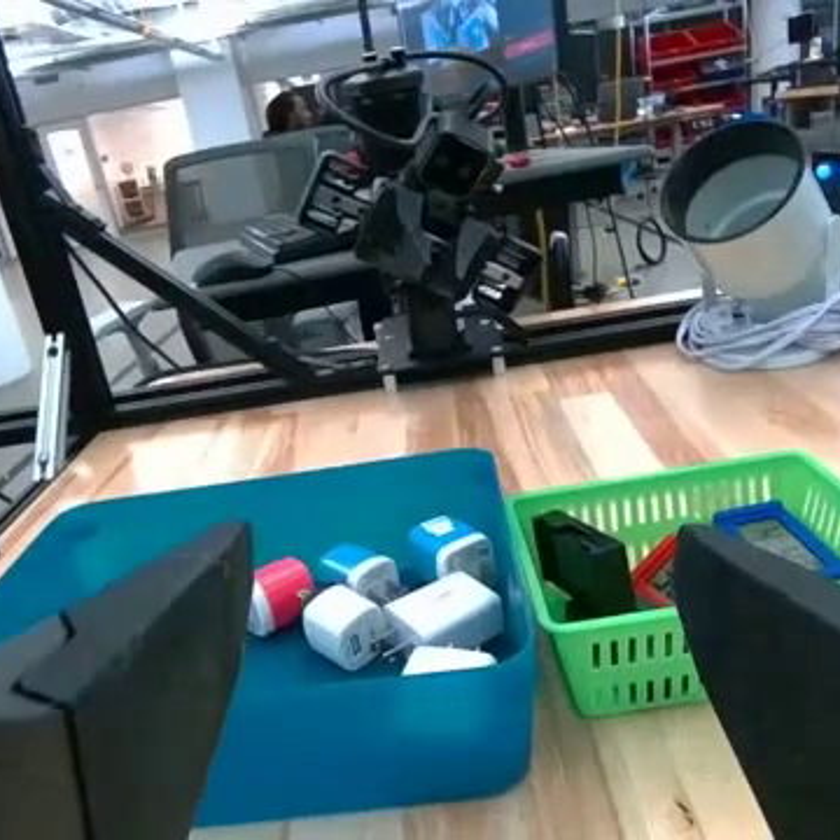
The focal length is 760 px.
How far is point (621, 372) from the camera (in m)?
0.687
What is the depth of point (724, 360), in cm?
65.1
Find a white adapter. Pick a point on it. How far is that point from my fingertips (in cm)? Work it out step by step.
Where the fingertips would meet: at (470, 555), depth: about 10.9 cm
White adapter: at (449, 614), depth: about 35.7 cm
Ahead = object depth - fingertip depth = 35.7 - 10.9 = 24.8 cm
Right of the fingertips: about 1.4 cm
Down from the fingertips: about 7.0 cm
Distance = sqrt(ahead^2 + right^2 + down^2) = sqrt(24.8^2 + 1.4^2 + 7.0^2) = 25.8 cm
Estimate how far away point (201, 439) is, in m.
0.706
